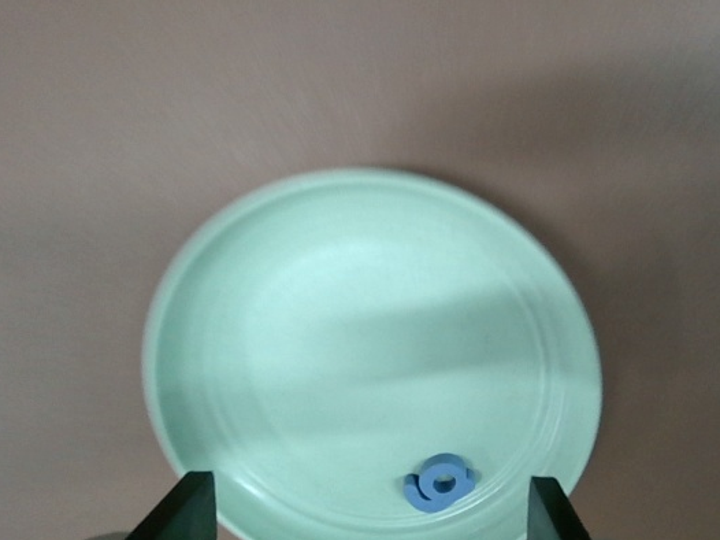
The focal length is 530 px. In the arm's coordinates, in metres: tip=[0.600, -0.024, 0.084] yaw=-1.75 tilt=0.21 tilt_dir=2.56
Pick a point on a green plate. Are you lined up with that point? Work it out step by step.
Green plate: at (357, 324)
Spot straight below the gripper: (400, 380)
Error right in the image ≈ -0.018 m
Error up in the image ≈ 0.028 m
Image right, in the arm's axes = (cos(yaw), sin(yaw)) = (cos(-1.75), sin(-1.75)) = (-0.178, -0.984)
Image up, in the arm's axes = (-sin(yaw), cos(yaw)) = (0.984, -0.178)
Move = error right × image right + error up × image up = -0.018 × (-0.178, -0.984) + 0.028 × (0.984, -0.178) = (0.031, 0.013) m
Target = tip + move = (0.600, -0.024) + (0.031, 0.013) = (0.631, -0.011) m
Distance to move = √(0.031² + 0.013²) = 0.034 m
Lined up (within 0.02 m)? 0.034 ≥ 0.02, so no
